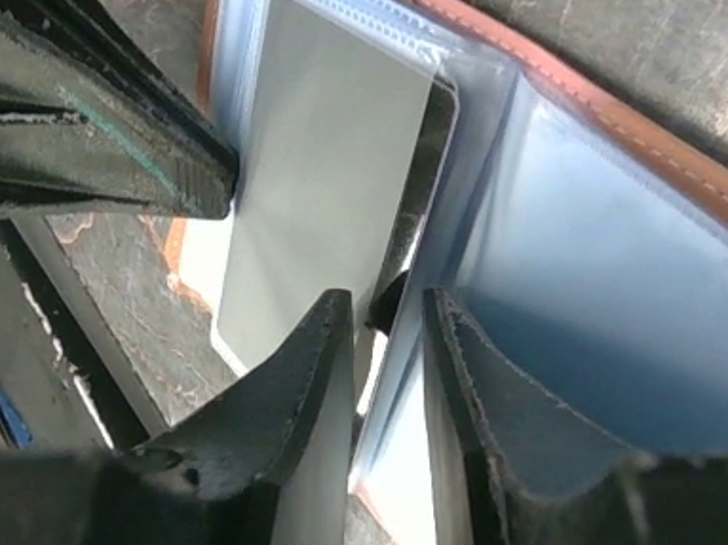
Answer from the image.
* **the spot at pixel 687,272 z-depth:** 114 millimeters
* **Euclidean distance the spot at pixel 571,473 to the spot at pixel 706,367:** 52 millimeters
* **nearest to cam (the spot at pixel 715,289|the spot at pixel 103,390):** The spot at pixel 715,289
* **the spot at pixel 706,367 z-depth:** 114 millimeters
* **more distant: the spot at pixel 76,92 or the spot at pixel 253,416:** The spot at pixel 76,92
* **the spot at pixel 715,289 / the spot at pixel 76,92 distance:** 124 millimeters
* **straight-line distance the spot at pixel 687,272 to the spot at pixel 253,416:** 64 millimeters
